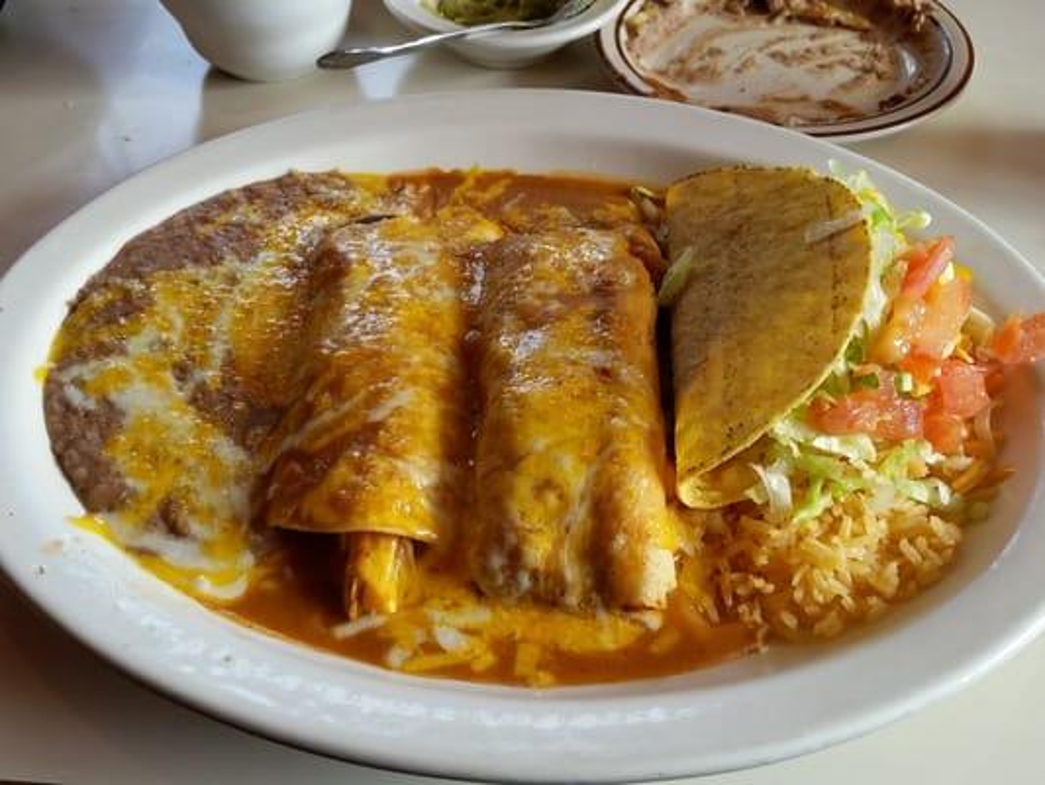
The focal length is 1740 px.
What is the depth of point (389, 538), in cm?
50.6
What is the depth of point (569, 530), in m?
0.502
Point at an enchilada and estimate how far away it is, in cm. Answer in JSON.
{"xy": [377, 407], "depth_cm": 53.0}
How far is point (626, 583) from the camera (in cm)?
49.7
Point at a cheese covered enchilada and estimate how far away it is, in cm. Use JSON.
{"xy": [569, 426], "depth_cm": 51.6}
